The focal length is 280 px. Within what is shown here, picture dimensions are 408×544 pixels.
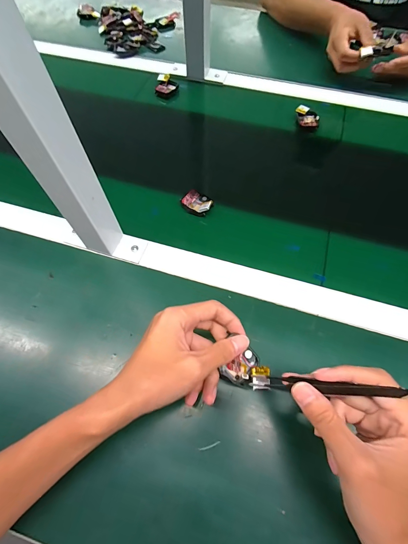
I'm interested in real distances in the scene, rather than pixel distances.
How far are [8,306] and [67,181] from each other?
0.655 feet

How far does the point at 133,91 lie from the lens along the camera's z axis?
55.2 centimetres

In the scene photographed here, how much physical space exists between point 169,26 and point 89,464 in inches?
34.86

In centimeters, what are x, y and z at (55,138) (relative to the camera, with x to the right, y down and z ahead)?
(-12.9, -11.6, 24.2)

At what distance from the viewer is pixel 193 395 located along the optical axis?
0.872 ft

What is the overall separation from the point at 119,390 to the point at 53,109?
24.0 cm

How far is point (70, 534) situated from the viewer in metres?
0.264

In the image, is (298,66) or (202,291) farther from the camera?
(298,66)

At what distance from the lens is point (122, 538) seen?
0.266m

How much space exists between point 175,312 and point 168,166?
56.4 cm

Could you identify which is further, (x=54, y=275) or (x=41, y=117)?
(x=54, y=275)

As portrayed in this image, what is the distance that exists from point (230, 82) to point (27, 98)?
49.1cm

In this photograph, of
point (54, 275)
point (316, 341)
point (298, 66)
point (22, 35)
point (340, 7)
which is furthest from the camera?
point (298, 66)

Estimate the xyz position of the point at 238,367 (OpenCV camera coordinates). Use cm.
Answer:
(3.5, 9.6, 27.8)

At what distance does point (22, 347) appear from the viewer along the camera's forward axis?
34.0cm

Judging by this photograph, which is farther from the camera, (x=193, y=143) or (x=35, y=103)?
(x=193, y=143)

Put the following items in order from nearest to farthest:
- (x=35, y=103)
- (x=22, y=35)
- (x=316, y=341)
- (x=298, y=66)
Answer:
(x=22, y=35) < (x=35, y=103) < (x=316, y=341) < (x=298, y=66)

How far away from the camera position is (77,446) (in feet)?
0.745

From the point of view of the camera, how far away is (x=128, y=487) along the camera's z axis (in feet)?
0.942

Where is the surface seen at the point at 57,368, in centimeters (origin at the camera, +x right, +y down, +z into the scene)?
(-17.9, 11.8, 34.1)

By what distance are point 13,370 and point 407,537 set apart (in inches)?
15.61

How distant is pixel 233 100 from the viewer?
59.0 centimetres

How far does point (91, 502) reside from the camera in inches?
10.98
